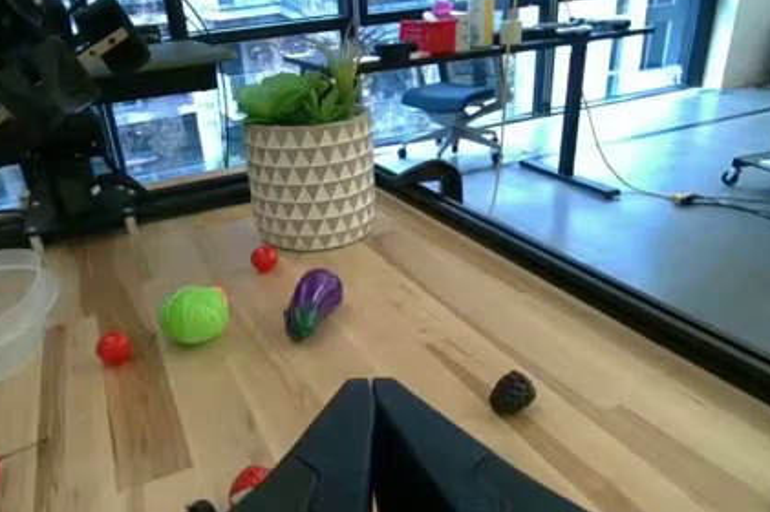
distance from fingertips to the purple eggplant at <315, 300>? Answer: 0.350 m
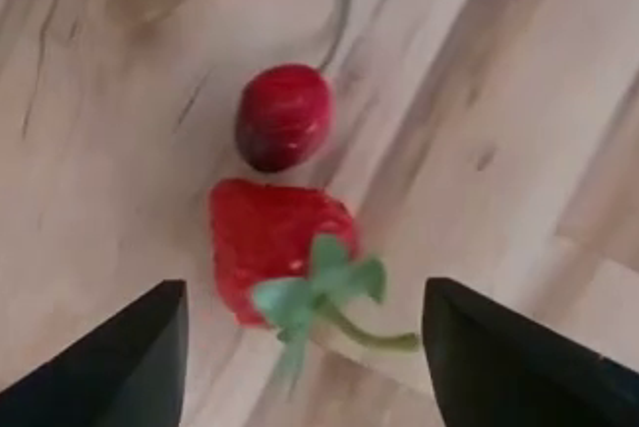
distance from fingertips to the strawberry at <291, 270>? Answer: 0.015 m
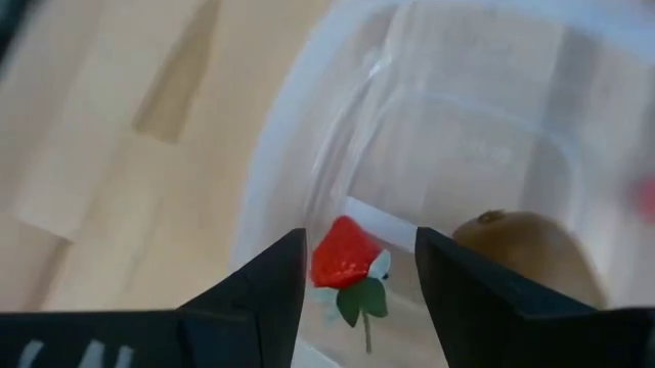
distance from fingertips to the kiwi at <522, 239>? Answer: 0.051 m
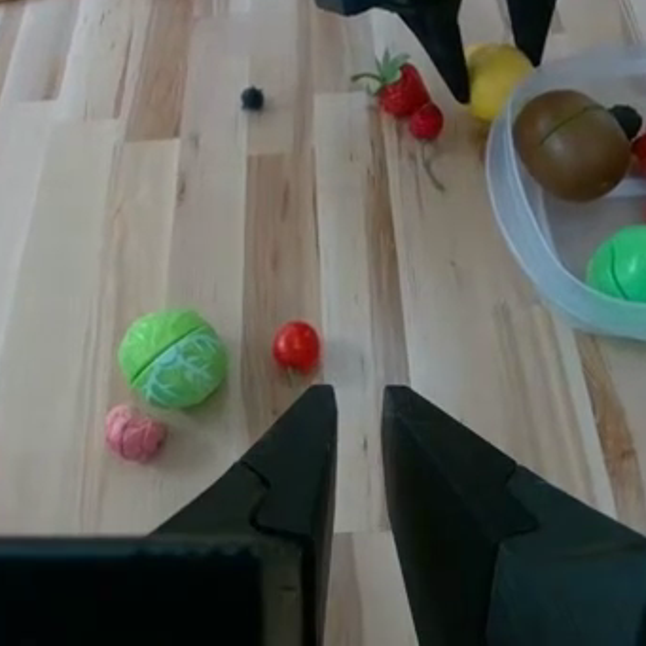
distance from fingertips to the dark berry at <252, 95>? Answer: 0.329 m
